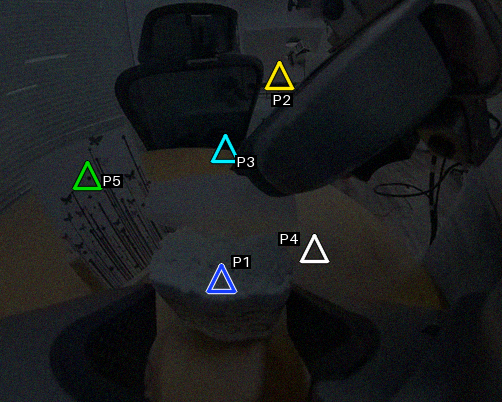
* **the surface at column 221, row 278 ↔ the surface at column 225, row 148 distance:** 72.2 centimeters.
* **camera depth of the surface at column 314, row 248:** 17.5 centimeters.
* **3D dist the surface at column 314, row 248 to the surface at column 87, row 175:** 21.6 centimeters.
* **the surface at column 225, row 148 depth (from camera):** 73.6 centimeters.
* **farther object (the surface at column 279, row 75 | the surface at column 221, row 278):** The surface at column 279, row 75.
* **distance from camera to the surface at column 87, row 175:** 9.8 centimeters.
